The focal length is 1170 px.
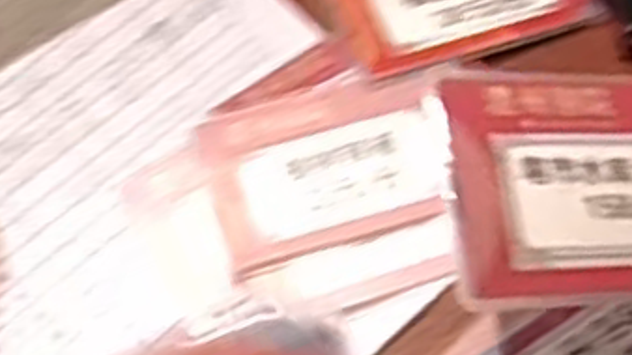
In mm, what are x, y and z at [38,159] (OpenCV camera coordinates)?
(-91, -6, 386)

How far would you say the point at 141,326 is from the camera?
0.362 m

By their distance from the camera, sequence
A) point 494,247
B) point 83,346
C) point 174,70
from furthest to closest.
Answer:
point 174,70, point 83,346, point 494,247

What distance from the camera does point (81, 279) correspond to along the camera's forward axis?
36.9cm

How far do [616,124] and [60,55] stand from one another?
20.5 cm

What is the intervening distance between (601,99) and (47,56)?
7.99 inches

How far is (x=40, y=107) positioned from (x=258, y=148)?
0.255 ft

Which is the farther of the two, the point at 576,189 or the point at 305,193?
the point at 305,193

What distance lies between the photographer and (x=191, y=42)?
0.406 meters

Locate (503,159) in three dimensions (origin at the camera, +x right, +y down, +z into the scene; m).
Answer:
(0.044, -0.004, 0.272)

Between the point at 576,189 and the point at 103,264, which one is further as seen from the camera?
the point at 103,264

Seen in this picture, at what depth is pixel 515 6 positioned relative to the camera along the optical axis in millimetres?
405

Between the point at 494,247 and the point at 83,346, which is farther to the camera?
the point at 83,346

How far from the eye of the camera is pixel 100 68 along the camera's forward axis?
402 mm

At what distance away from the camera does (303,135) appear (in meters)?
0.379

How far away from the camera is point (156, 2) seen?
1.352 ft

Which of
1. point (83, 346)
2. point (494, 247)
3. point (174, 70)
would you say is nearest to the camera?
point (494, 247)

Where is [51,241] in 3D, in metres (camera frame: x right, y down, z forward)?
(-0.084, 0.021, 0.374)

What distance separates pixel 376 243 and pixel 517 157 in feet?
0.328

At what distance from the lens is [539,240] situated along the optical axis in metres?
0.266

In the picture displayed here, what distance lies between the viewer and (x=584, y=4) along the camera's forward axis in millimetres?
405

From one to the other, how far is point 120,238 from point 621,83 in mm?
168

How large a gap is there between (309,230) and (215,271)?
0.105ft
